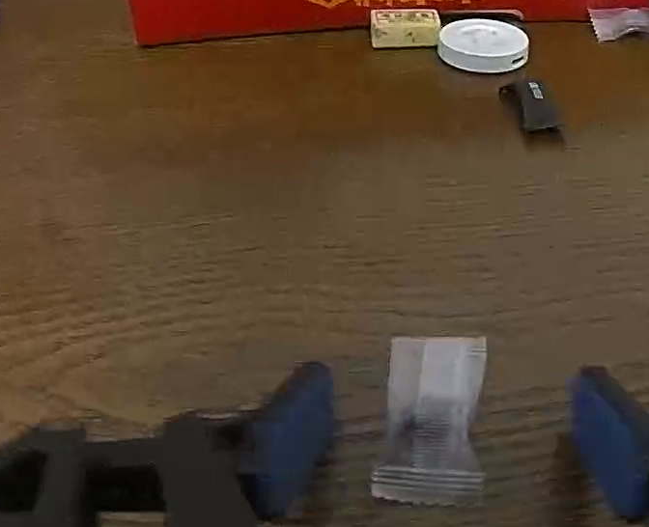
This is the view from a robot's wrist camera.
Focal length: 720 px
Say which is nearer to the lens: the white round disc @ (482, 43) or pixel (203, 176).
pixel (203, 176)
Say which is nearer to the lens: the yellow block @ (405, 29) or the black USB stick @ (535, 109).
the black USB stick
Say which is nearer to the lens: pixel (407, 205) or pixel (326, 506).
pixel (326, 506)
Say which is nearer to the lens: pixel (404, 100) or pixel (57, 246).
pixel (57, 246)
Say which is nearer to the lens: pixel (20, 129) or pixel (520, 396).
pixel (520, 396)
